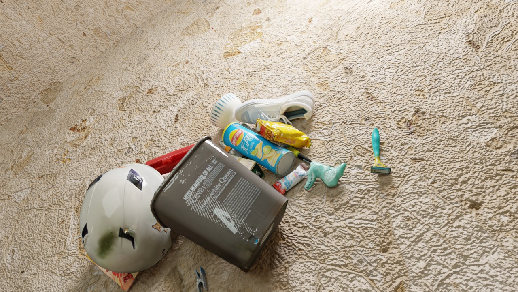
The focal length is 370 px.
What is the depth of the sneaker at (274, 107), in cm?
107.8
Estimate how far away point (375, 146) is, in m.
0.832
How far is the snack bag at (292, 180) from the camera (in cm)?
90.6
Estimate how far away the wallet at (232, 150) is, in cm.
109.9
